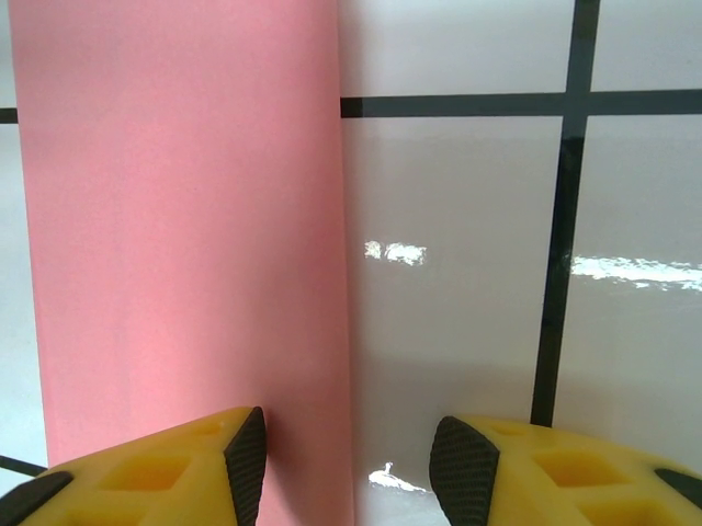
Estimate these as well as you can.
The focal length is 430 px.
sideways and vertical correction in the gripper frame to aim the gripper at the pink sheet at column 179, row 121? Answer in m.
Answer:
left: 0.038, up: 0.060
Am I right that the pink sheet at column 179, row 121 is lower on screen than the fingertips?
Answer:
no
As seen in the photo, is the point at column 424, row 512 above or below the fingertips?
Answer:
below
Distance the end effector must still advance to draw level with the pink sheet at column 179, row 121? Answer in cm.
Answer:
2.6
